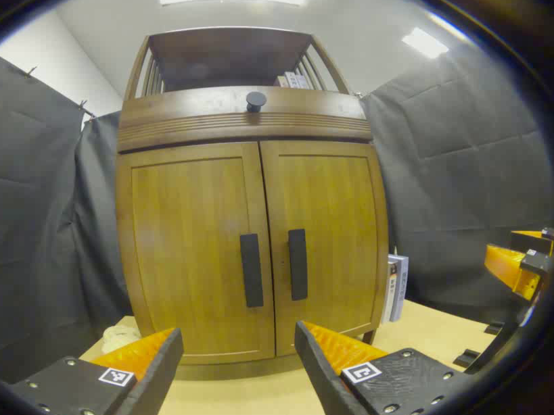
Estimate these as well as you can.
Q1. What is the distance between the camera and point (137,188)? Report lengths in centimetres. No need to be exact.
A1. Around 32 centimetres.

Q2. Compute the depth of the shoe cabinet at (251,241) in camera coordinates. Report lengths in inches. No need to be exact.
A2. Estimated at 14 inches.

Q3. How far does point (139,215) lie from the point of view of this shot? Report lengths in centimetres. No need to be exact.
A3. Depth: 32 centimetres.

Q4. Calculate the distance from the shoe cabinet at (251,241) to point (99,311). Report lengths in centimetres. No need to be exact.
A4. Roughly 119 centimetres.

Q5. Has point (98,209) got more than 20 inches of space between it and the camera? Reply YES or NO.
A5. YES

